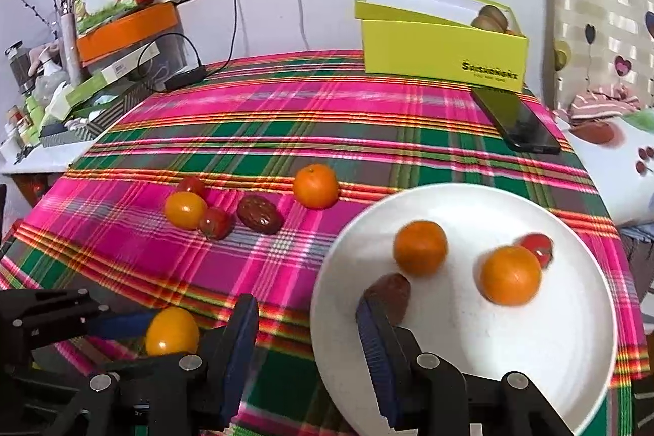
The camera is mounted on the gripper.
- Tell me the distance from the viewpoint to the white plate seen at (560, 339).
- Roughly 131 millimetres.
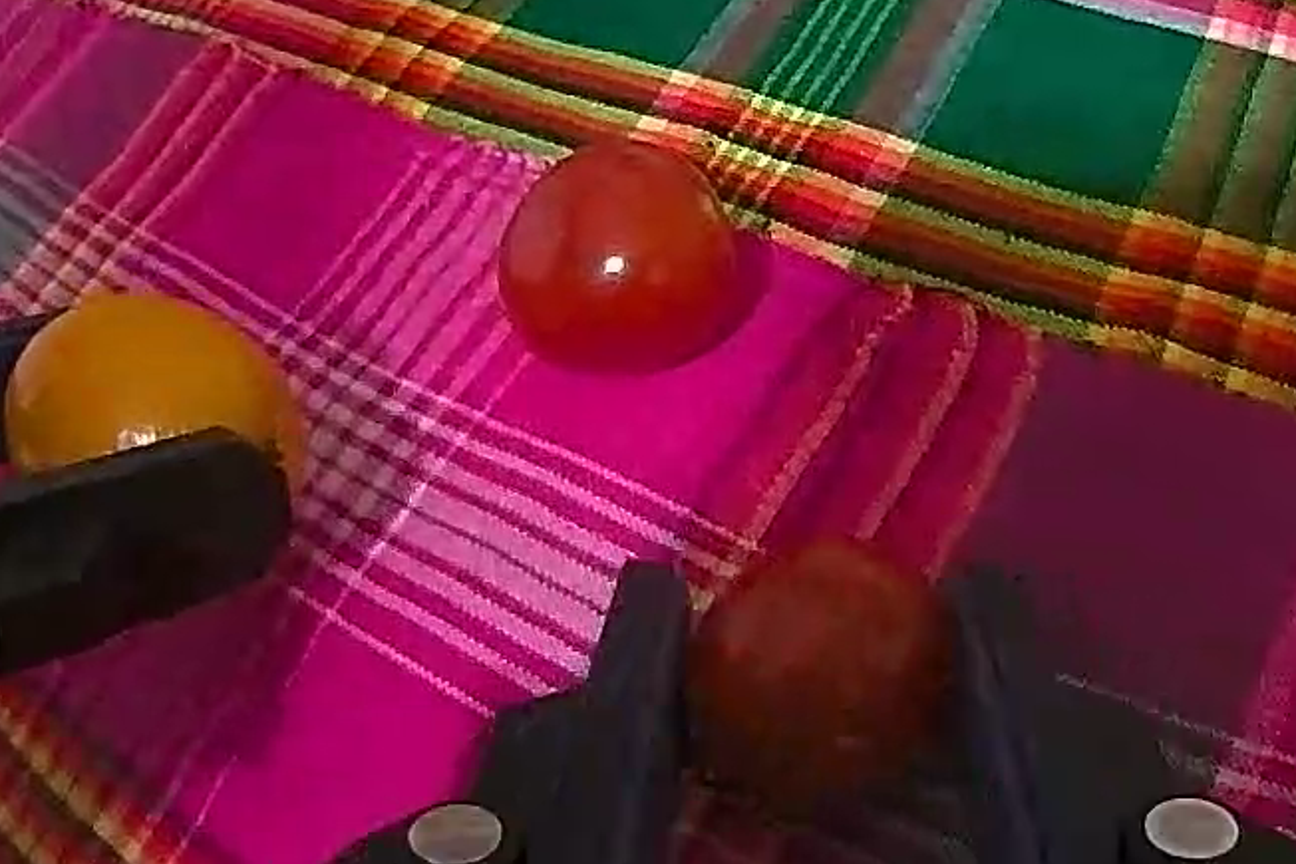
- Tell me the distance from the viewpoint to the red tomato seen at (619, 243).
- Roughly 140 millimetres.
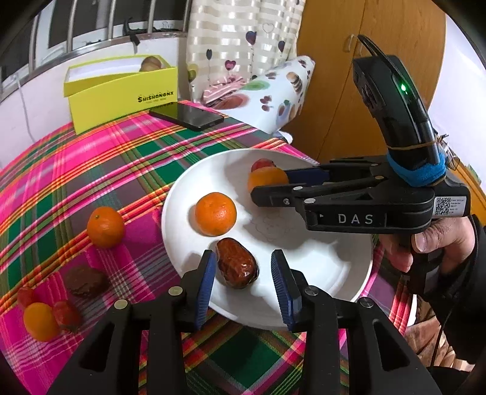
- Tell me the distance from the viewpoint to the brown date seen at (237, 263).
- Roughly 121 millimetres.
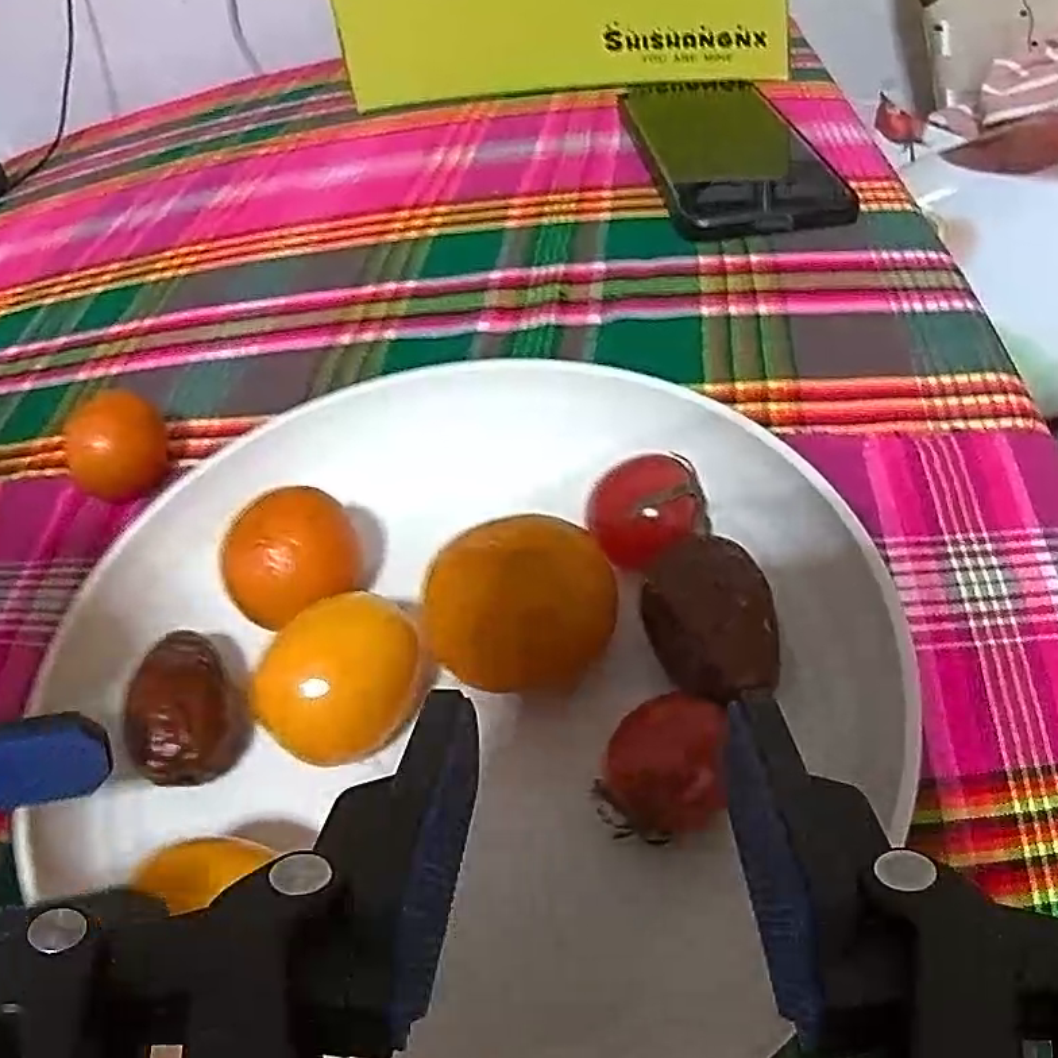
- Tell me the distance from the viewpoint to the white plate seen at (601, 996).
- Roughly 131 millimetres.
